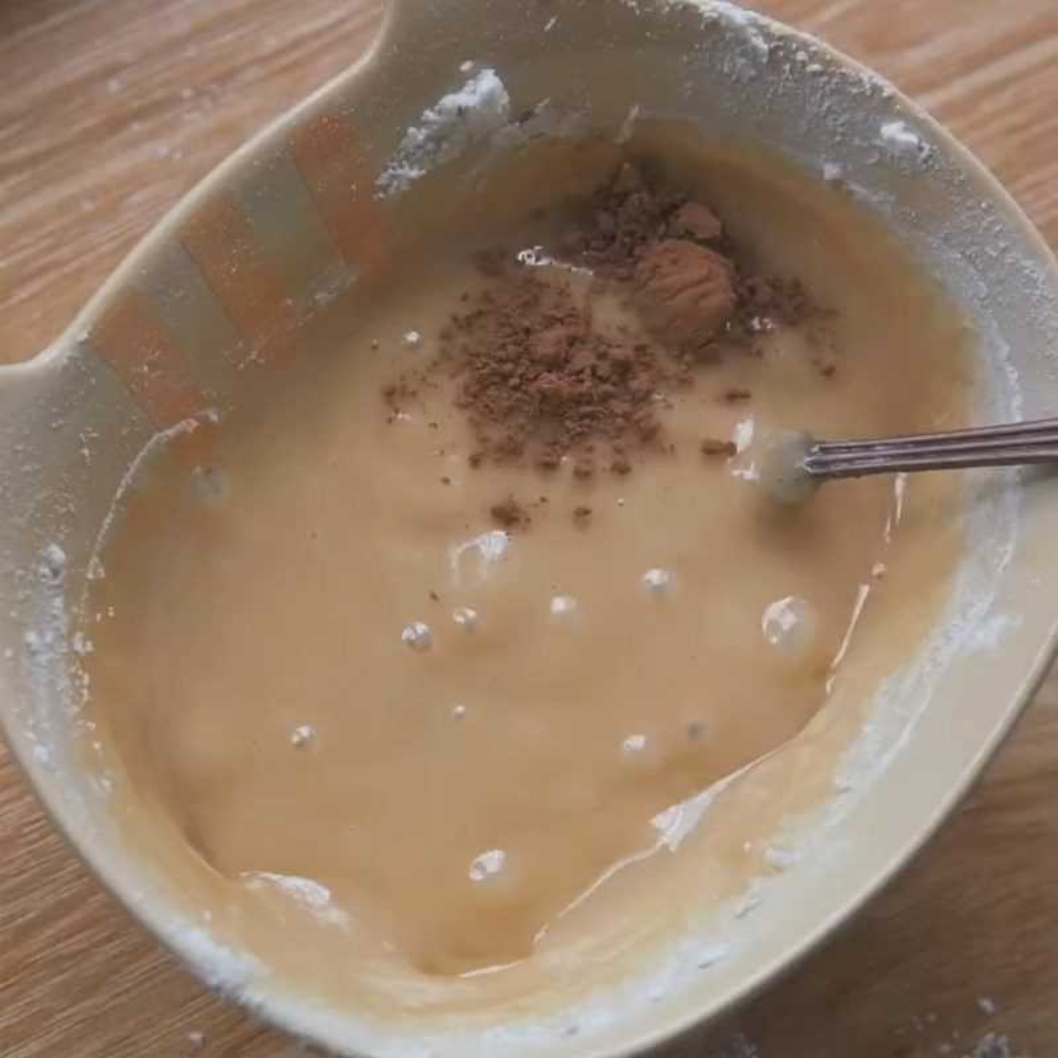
[request] Tell me the actual length of the flour residue at pixel (447, 131). (in centimeters)
[reply] Roughly 2.7 cm at its longest.
[request] Any idea how wide the cocoa powder clump at pixel (587, 363) is in centimeters?
[reply] Best guess: 4.4 cm.
[request] Estimate depth: the flour residue at pixel (447, 131). (in centimeters)
[reply] 36.3 cm from the camera.
[request] How far is the flour residue at pixel (447, 131) to the cocoa powder clump at pixel (587, 363) in centimeters?
[reply] The distance is about 4.5 cm.
[request] Give me the depth of the cocoa powder clump at pixel (587, 363). (in centimeters)
[reply] About 37.5 cm.
